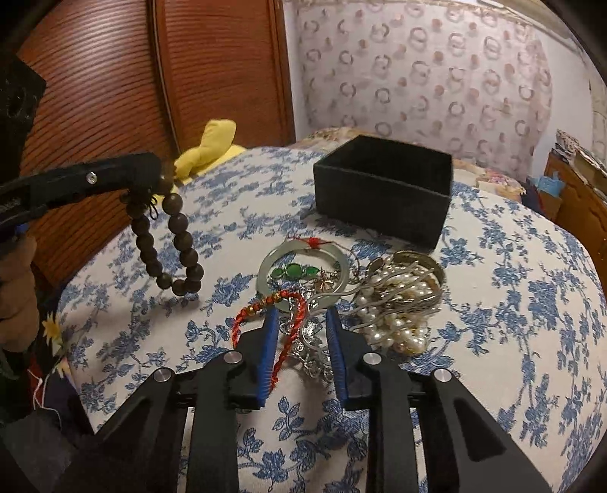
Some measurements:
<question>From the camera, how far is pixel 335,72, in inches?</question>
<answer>The camera is 63.6 in from pixel 335,72.</answer>
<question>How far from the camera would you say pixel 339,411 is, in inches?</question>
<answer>4.4 in from the camera.</answer>
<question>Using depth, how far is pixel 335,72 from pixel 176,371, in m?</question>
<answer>Roughly 2.316 m.</answer>
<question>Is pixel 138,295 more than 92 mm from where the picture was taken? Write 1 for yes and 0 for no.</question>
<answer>1</answer>
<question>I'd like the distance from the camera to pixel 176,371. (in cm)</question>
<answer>Estimated at 13.3 cm.</answer>
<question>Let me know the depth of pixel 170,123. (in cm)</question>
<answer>Depth: 67.1 cm.</answer>
